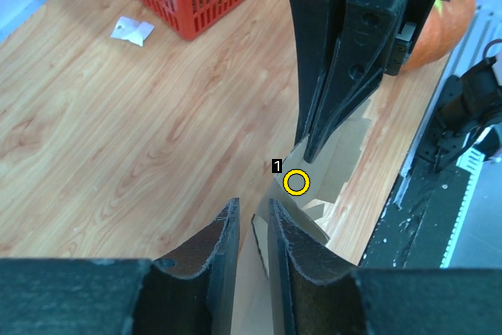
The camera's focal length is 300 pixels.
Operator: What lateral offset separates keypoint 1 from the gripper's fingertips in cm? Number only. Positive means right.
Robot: 3.1
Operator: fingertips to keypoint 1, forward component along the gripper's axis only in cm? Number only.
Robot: 5.3
